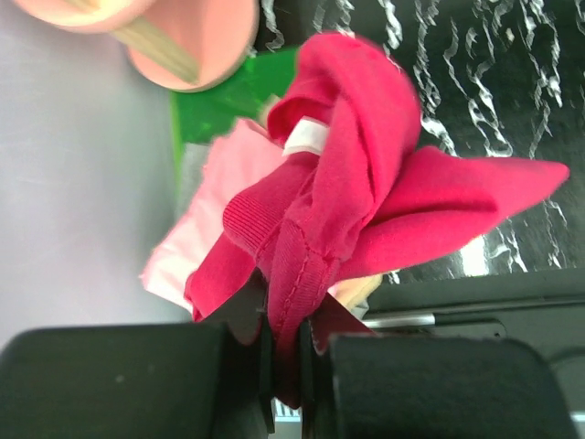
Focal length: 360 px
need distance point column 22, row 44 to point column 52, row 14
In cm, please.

Somewhere around 6.7 centimeters.

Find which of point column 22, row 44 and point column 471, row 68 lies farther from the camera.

Point column 471, row 68 sits farther back.

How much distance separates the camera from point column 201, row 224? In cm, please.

About 39.3 centimeters from the camera.

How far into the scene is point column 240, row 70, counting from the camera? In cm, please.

Depth: 45.1 centimeters.

